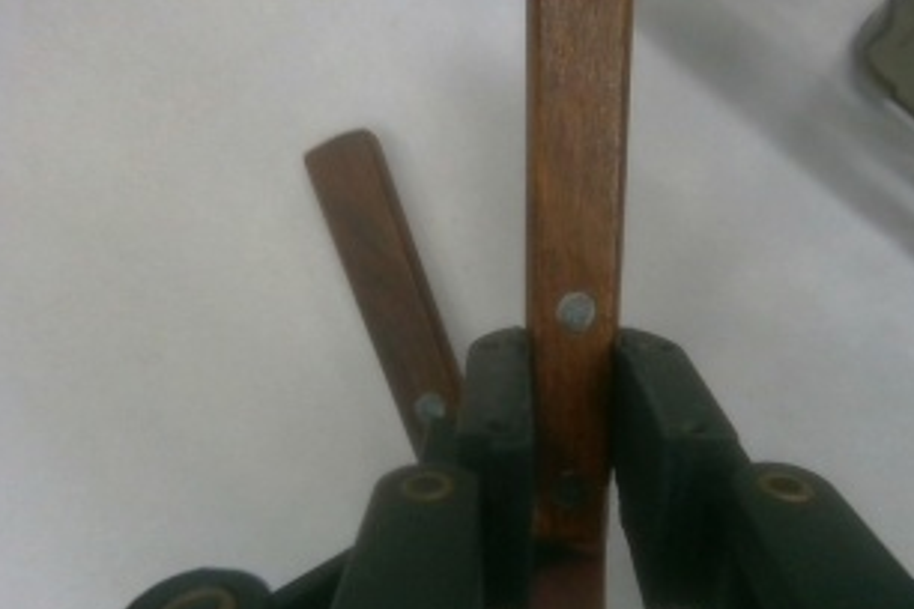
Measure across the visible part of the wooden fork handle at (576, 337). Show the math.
Real size ≈ 1.1 cm
Edges: (530, 337), (613, 337)
Size in the image = 613 − 530 = 83 px
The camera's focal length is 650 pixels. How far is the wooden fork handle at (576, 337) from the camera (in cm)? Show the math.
Depth = focal length × real size / size in the image = 650 × 1.1 / 83 = 8.6 cm
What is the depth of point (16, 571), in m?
0.142
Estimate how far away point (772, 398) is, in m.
0.136
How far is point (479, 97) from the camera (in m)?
0.144
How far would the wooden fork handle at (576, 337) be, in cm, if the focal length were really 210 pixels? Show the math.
Depth = focal length × real size / size in the image = 210 × 1.1 / 83 = 2.8 cm
